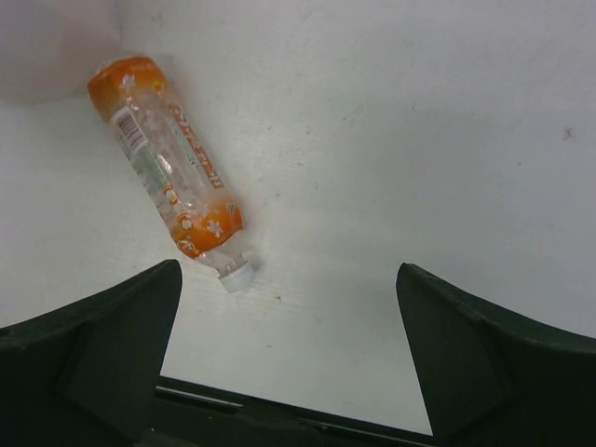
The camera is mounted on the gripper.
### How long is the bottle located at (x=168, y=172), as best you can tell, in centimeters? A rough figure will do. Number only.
21

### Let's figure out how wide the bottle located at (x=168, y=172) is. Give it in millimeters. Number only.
59

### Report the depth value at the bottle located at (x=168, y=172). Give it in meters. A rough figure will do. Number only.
0.30

